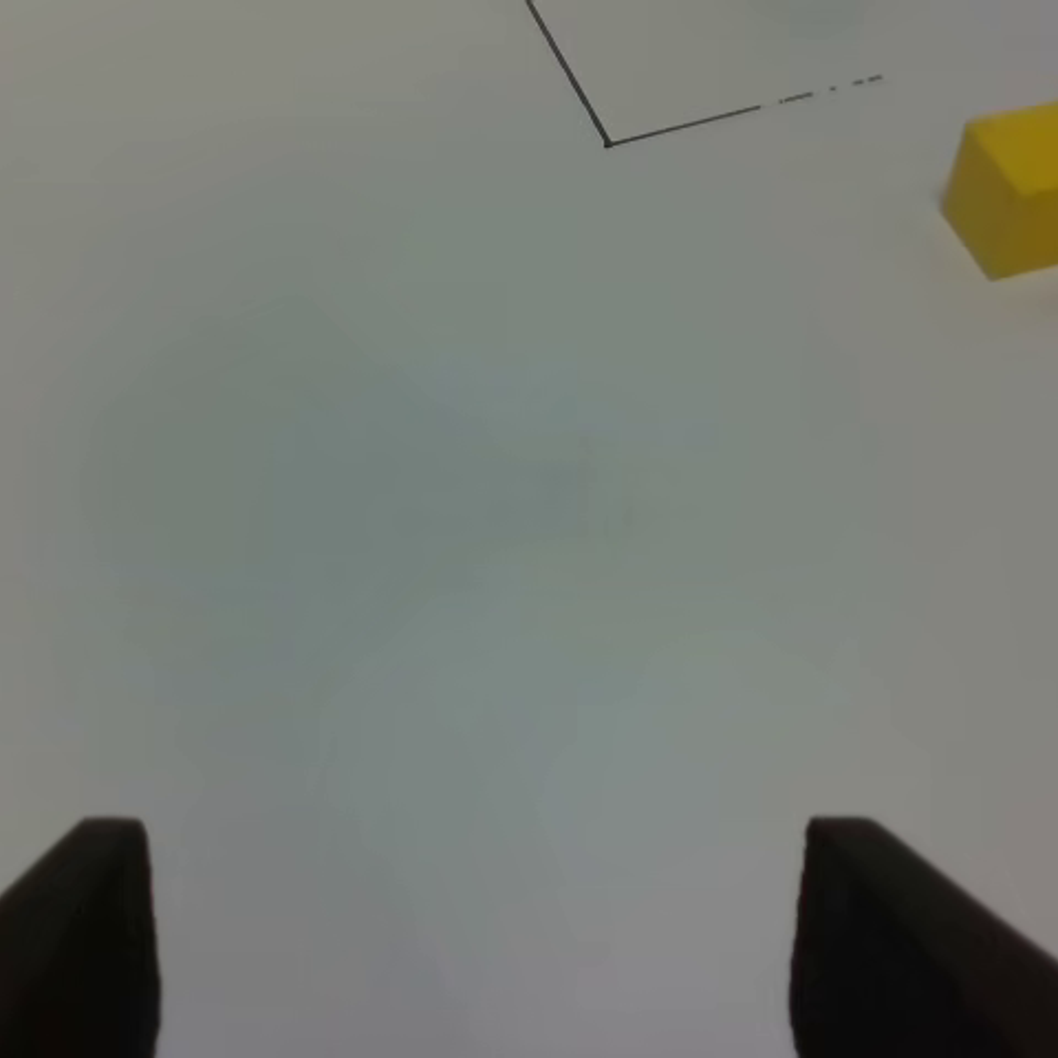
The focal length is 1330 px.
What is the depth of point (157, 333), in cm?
48.0
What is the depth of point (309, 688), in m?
0.397
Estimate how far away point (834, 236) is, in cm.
49.7
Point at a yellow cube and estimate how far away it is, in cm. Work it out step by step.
Position in the image: (1037, 181)
Endpoints: (1017, 112), (1053, 264)
Apparent size = √((1053 - 1017)² + (264 - 112)²) = 156 px
True size ≈ 5.5 cm
Distance from the camera = focal length · true size / apparent size = 1330 · 5.5 / 156 = 46.9 cm
